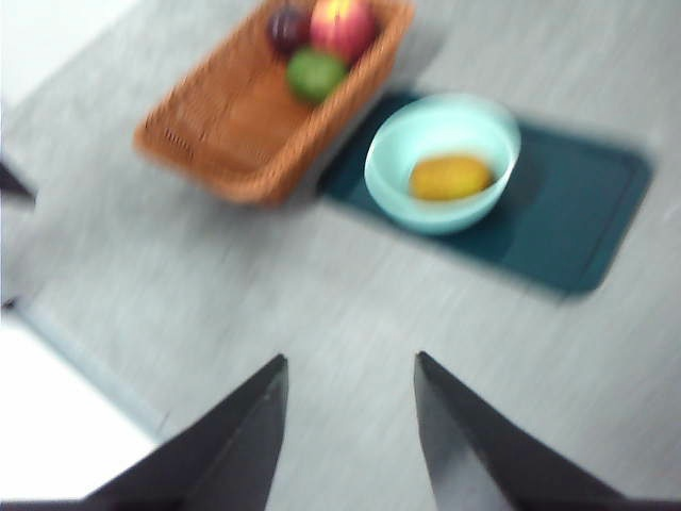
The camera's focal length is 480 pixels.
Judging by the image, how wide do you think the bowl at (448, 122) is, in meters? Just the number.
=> 0.122
